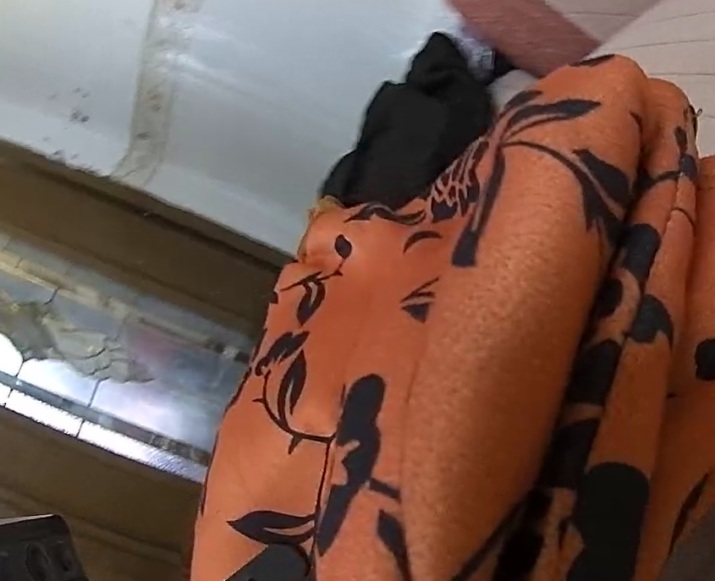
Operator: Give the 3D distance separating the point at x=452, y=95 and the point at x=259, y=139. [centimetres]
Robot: Just about 70.1 cm.
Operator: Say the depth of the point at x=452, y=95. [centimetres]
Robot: Around 56.2 cm.
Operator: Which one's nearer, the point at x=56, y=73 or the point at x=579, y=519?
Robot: The point at x=579, y=519 is the nearer one.
